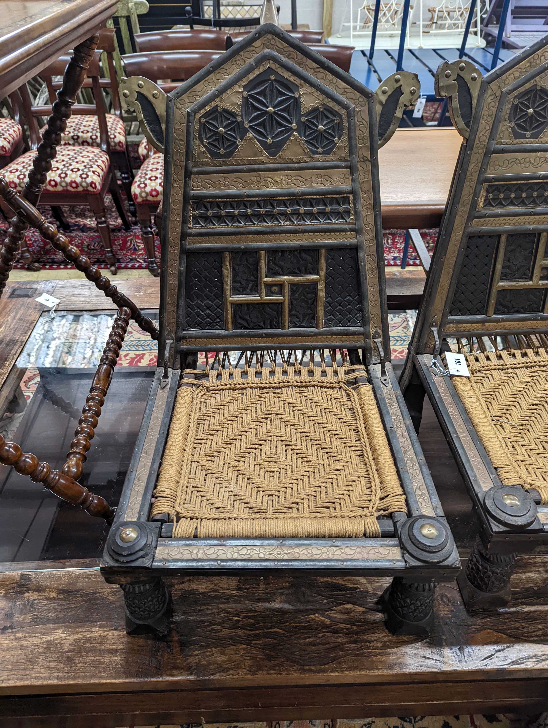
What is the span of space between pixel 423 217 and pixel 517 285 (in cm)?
39

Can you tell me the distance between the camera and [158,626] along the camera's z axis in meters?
1.18

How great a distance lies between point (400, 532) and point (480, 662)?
16.5 inches

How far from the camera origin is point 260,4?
4852mm

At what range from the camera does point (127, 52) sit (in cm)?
448

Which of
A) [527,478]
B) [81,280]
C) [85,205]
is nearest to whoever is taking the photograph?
[527,478]

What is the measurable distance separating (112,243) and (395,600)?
3.16 metres

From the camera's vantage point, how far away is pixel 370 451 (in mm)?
1241

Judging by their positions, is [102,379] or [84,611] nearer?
[84,611]

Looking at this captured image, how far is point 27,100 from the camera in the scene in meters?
3.17

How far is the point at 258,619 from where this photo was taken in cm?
126

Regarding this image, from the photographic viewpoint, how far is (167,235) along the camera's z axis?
137cm

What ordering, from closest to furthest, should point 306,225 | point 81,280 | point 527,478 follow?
point 527,478 → point 306,225 → point 81,280

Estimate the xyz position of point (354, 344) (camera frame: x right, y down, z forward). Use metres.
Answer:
(0.24, -0.06, 1.50)

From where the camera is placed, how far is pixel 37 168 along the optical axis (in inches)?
63.8

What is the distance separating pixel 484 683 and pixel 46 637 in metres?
1.10

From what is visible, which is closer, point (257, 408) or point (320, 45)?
point (257, 408)

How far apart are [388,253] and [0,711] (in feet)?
10.5

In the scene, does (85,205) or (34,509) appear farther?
(85,205)

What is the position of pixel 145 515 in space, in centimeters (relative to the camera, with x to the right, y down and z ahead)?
(-29, 34, 110)

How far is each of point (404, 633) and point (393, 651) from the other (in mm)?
50

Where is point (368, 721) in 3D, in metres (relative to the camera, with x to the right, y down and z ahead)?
(0.28, 1.04, 1.44)

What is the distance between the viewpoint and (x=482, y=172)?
51.8 inches
